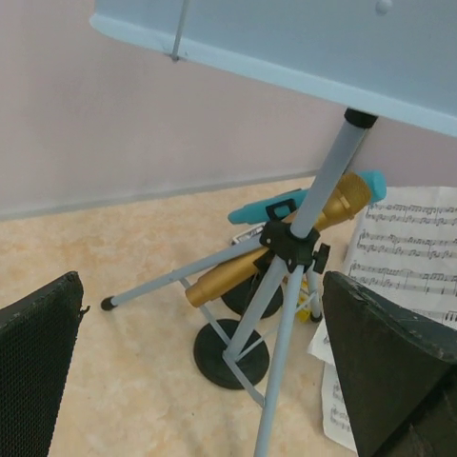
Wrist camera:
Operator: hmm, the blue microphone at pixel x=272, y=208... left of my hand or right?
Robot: right
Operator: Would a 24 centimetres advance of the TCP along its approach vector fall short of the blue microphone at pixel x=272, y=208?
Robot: yes
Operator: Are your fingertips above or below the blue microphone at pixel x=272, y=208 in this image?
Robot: below
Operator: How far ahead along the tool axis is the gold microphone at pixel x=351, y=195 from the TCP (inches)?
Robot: around 8.7 inches
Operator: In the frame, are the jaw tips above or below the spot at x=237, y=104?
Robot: below
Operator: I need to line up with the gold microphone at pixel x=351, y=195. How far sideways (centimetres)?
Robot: 15.5 centimetres right
